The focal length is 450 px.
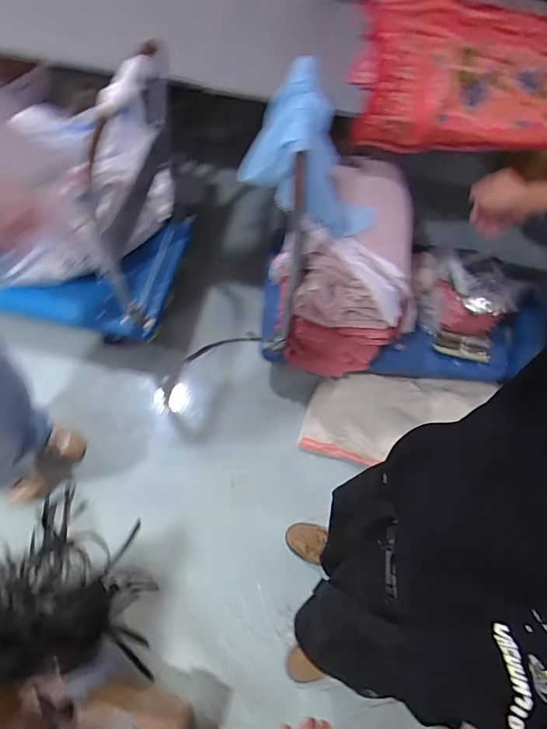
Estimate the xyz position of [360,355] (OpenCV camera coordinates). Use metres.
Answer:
(0.269, -0.028, 1.390)

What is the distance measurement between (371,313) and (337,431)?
1.567ft

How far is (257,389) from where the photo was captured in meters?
1.613

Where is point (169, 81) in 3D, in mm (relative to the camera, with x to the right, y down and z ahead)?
(-295, -804, 1272)

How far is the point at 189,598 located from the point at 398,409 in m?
0.893

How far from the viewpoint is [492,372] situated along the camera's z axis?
4.948 feet

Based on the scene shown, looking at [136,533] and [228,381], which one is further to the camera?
[228,381]

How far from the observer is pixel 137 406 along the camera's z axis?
1.571 m

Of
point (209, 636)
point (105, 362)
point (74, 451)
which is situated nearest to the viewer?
point (209, 636)

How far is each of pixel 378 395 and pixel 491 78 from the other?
40.55 inches

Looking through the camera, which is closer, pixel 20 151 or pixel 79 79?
pixel 20 151

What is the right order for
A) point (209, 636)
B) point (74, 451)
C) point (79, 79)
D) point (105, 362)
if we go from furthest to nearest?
point (79, 79), point (105, 362), point (74, 451), point (209, 636)

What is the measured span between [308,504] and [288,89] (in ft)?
3.750

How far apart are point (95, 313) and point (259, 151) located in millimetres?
803

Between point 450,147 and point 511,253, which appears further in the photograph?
point 511,253

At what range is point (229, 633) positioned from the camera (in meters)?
1.255

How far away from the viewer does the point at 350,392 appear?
1583mm

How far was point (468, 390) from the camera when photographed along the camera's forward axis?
5.109 feet

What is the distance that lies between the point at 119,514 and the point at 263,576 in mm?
478

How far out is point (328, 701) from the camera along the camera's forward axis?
1183 millimetres

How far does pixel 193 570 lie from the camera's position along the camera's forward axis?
1329 millimetres

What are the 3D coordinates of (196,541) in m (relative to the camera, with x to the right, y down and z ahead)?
(-0.235, 0.542, 1.374)

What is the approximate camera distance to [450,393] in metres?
1.561
